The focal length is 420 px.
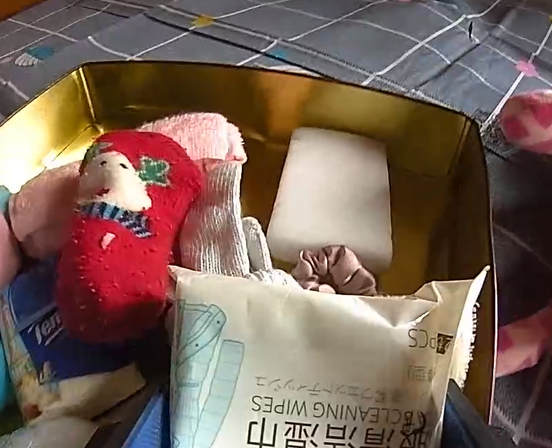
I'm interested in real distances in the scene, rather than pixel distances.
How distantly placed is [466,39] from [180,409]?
49.4 cm

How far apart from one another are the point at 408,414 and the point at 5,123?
271 mm

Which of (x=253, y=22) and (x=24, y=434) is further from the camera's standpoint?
(x=253, y=22)

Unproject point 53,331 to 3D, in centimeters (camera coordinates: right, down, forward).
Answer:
(-8.8, 4.0, 14.4)

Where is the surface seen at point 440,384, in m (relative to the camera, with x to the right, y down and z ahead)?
(0.044, 0.042, 0.099)

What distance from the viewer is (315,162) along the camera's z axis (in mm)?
226

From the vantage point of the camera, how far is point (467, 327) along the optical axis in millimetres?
109

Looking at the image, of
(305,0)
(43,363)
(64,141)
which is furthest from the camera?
(305,0)

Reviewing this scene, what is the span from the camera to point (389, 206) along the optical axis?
0.680 feet

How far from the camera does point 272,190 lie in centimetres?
24.1

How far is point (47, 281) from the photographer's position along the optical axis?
0.525 feet

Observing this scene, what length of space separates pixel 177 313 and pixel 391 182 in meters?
0.171

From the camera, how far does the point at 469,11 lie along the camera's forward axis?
1.613 feet

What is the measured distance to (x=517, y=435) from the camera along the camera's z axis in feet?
0.485

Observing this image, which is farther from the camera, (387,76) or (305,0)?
(305,0)

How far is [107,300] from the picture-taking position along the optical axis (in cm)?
13.2

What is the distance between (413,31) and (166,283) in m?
0.400

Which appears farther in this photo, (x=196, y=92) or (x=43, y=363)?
(x=196, y=92)

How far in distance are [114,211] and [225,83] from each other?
144 mm

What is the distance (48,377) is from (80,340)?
2.0 centimetres

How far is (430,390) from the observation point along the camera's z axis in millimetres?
99

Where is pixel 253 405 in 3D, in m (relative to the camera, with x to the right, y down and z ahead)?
(-0.006, 0.046, 0.101)

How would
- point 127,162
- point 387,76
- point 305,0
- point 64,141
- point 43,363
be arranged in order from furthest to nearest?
1. point 305,0
2. point 387,76
3. point 64,141
4. point 127,162
5. point 43,363
